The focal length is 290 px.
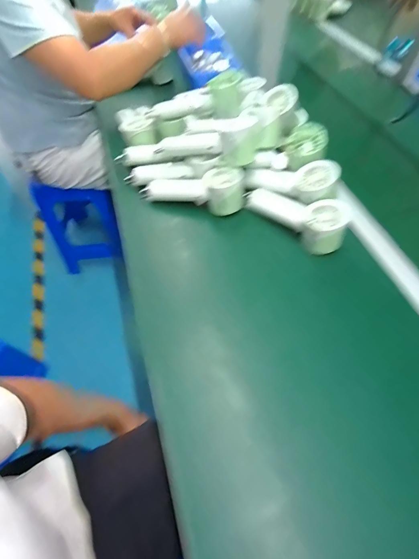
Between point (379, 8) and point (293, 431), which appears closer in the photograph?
point (293, 431)

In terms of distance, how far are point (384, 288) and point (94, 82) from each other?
2.394 feet

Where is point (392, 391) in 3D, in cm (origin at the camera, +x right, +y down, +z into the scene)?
(28.5, 17.4, 44.5)

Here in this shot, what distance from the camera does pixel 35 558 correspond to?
235mm

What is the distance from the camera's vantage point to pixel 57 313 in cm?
125.9

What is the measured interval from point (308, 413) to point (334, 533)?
0.159 metres

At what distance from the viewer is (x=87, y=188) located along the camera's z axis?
3.325 ft

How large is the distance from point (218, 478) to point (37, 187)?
1030mm

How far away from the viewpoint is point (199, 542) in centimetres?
41.8

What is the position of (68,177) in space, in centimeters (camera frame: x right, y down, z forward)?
(-47.2, -34.1, 95.4)

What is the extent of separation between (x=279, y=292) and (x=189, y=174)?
29.3 centimetres

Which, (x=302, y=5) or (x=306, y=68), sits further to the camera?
(x=306, y=68)

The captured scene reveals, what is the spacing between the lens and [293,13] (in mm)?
1171

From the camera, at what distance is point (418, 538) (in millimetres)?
308

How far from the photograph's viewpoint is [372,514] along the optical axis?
35.2 centimetres

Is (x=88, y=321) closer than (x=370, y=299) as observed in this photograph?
No

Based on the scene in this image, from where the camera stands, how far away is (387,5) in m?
1.426

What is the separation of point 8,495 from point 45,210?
3.577 ft

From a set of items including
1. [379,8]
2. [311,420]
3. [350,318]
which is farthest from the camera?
[379,8]

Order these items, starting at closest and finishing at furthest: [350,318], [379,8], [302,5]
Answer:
[350,318], [302,5], [379,8]

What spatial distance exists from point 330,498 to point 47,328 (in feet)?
3.953

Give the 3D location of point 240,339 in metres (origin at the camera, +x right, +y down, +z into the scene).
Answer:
(0.063, 0.125, 0.590)

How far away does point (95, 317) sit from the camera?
114.0cm
